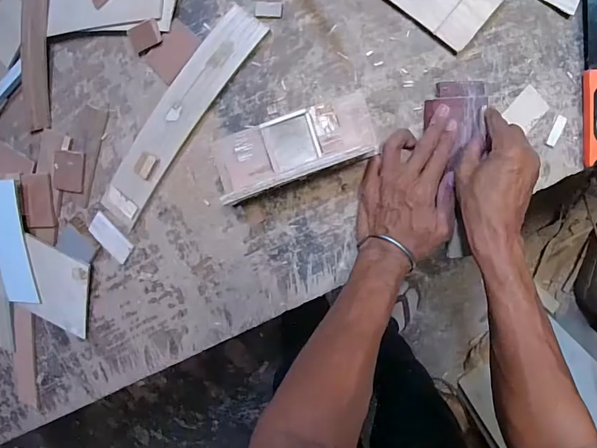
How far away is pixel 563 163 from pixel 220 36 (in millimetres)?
430

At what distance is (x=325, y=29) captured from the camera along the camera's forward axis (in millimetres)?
448

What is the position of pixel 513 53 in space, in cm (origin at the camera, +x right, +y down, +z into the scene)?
(23.7, -20.2, 43.4)

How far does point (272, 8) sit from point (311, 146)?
16.3 cm

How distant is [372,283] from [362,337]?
0.220ft

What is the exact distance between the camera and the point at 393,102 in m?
0.459

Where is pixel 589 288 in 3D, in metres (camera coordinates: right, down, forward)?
(0.823, 0.195, 1.043)

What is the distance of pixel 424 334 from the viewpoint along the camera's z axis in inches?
50.14

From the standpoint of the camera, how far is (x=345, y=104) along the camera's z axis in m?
0.460

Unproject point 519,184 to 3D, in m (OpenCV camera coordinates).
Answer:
(0.198, -0.036, 0.359)

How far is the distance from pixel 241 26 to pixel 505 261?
0.366 m

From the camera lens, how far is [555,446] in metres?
0.290

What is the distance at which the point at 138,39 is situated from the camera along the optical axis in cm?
45.2

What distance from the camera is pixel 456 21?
0.420m

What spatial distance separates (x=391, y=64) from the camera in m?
0.452

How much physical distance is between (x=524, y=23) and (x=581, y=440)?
0.458 metres

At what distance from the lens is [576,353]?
96.7 cm
